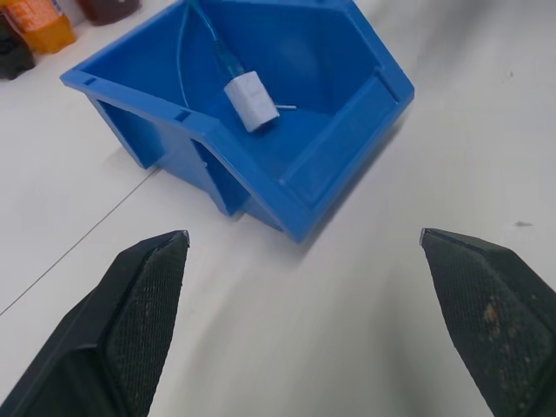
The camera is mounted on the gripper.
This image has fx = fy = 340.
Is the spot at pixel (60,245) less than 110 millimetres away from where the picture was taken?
no
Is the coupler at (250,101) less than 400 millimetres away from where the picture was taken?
yes
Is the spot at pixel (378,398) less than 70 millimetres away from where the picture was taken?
no
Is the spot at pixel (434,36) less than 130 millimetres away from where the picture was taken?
no
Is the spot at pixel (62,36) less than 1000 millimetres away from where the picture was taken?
yes
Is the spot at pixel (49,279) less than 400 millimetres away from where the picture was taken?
yes
